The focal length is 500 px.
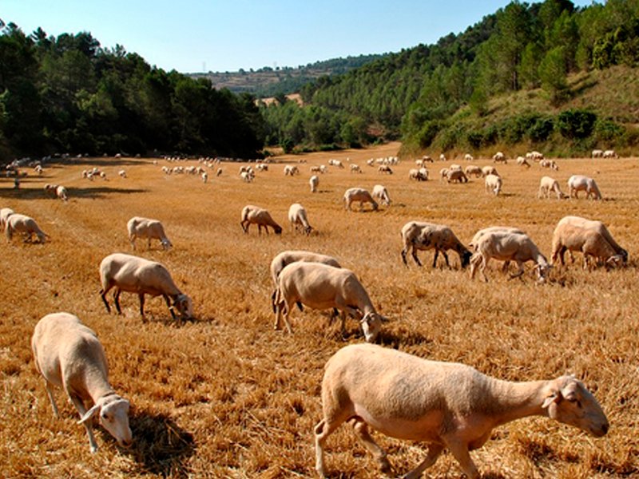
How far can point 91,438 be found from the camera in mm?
6586

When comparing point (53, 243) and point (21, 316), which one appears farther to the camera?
point (53, 243)

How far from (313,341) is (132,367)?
3274 millimetres

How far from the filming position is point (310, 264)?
1049 cm

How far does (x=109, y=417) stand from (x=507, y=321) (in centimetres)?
745

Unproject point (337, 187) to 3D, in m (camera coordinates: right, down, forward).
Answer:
(1.53, -4.46, 42.97)

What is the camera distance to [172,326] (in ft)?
36.6

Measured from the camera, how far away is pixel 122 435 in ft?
20.1

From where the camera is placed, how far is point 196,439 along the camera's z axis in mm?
6621

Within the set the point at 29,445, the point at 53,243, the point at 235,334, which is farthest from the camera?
the point at 53,243

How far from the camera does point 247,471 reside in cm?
603

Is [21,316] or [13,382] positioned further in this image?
[21,316]

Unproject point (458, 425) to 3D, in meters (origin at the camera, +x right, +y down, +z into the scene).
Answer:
(1.40, 1.88, 5.07)

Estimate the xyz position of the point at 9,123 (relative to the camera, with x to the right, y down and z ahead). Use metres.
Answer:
(-47.72, -17.92, 77.62)

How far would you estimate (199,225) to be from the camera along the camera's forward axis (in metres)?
26.7

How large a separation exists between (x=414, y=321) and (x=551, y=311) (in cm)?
286

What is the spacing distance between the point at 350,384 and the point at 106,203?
3530 centimetres

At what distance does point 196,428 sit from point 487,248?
391 inches

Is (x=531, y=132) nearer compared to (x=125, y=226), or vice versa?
(x=125, y=226)

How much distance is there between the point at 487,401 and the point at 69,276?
46.3 ft

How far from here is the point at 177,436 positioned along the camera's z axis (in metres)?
6.65

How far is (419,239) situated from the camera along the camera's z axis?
54.2 ft

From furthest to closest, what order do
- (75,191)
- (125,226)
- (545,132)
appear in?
(545,132) → (75,191) → (125,226)
